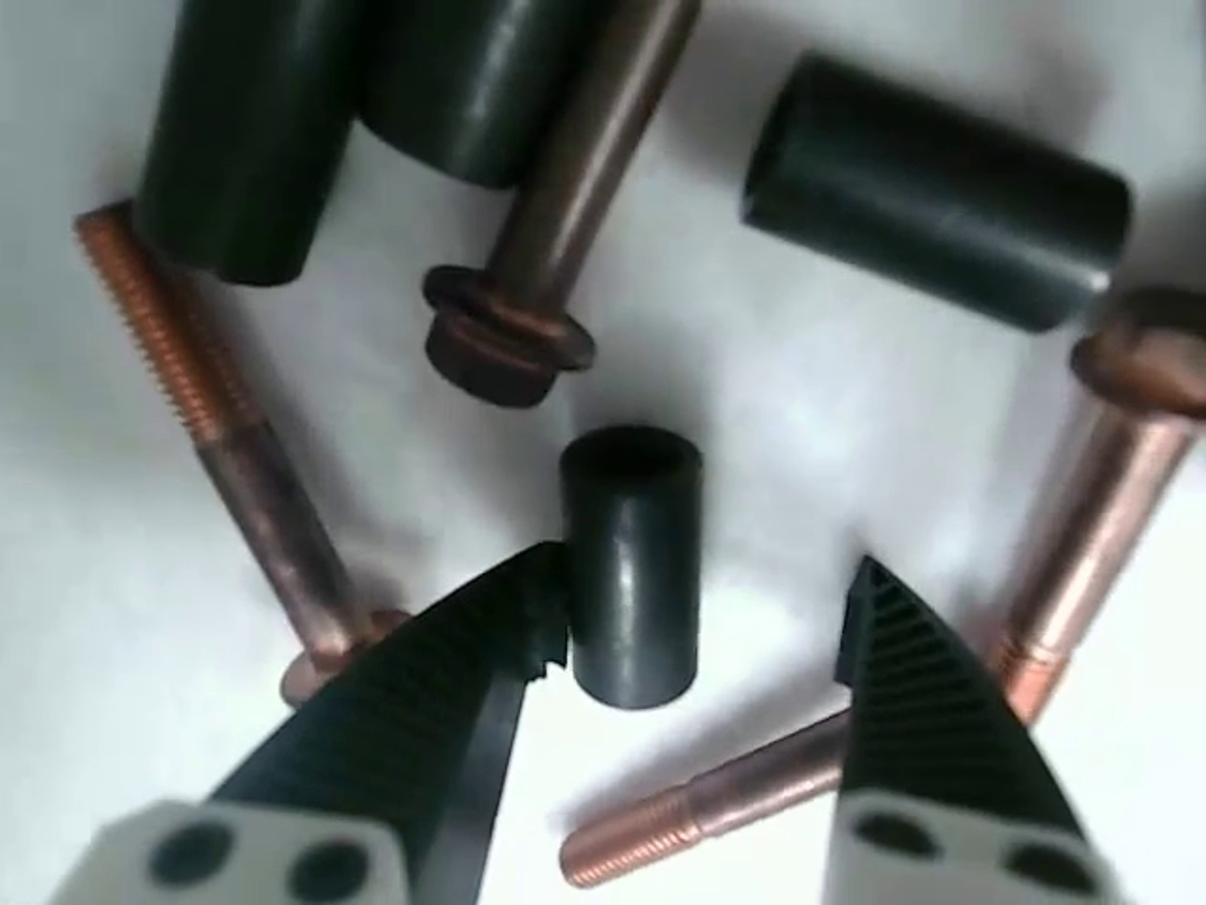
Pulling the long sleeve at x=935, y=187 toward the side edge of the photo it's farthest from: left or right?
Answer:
Left.
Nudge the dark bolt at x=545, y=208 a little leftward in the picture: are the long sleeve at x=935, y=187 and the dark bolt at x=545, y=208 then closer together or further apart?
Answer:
Further apart.
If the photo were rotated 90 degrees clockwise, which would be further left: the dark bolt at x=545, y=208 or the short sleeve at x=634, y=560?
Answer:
The short sleeve.
